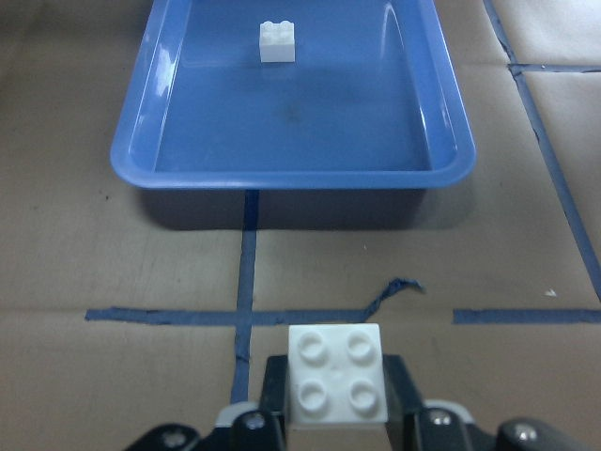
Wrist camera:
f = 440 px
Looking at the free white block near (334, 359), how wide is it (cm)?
About 3.1 cm.
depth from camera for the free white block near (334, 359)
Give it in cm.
It's 14.7 cm away.
